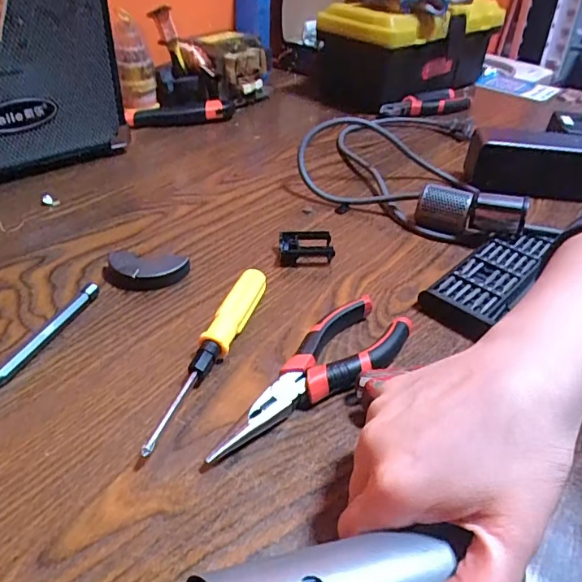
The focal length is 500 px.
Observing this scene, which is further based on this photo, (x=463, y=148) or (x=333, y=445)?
(x=463, y=148)

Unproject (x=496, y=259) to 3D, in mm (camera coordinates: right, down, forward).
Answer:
(166, -25, 401)

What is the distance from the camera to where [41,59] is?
445 mm

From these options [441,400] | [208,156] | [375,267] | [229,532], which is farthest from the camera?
[208,156]

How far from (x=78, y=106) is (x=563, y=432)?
0.491 metres

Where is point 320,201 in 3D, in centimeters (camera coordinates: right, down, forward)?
(2.9, -8.6, 47.9)

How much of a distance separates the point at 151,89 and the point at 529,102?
522 millimetres

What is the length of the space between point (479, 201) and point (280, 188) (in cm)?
18.6

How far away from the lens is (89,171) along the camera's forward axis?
503mm

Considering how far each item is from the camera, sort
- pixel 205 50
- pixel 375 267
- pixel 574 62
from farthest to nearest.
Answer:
pixel 574 62, pixel 205 50, pixel 375 267

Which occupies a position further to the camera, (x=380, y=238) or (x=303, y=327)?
(x=380, y=238)

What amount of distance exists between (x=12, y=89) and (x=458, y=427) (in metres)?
0.464

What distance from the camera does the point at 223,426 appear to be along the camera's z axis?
10.97 inches

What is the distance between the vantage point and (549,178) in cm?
47.7

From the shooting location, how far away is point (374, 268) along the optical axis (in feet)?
1.323

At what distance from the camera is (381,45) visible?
0.569 meters

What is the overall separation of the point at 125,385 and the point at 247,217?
0.203m

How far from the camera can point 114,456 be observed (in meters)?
0.261

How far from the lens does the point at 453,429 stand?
19.3 centimetres

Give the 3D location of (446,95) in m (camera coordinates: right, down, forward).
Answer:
(0.214, -0.269, 0.680)

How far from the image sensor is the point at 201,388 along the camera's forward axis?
0.298 metres

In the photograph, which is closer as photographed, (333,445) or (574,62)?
(333,445)
